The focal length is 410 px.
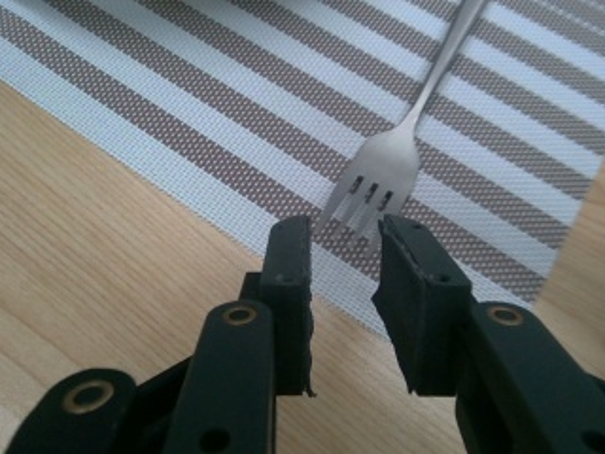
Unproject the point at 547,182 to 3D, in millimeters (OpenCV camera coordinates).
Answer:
(93, -17, 153)

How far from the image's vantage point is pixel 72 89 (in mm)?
160

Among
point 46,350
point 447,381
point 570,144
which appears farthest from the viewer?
point 570,144

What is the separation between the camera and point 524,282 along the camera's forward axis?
5.57 inches

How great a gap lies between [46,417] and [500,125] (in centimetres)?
16.7

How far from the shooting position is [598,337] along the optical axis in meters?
0.137

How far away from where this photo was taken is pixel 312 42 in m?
0.169

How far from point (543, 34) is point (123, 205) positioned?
7.28 inches

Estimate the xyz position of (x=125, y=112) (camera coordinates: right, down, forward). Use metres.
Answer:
(-0.068, -0.044, 0.158)

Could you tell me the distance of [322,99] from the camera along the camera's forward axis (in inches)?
6.35

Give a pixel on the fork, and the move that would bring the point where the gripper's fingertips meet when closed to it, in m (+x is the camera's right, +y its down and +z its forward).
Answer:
(388, 171), offset (0.019, -0.026, 0.031)

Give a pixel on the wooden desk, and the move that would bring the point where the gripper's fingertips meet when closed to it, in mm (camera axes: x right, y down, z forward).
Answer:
[51,284], offset (-95, 13, 26)

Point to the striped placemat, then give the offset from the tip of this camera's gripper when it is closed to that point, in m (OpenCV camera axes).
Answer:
(193, 122), offset (-0.052, -0.046, 0.045)

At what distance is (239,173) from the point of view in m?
0.151

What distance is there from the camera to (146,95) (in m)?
0.160

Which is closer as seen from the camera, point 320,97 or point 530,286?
point 530,286

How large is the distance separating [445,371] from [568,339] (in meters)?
0.087

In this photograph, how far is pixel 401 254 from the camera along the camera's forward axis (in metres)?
0.085

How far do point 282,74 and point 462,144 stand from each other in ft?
0.248
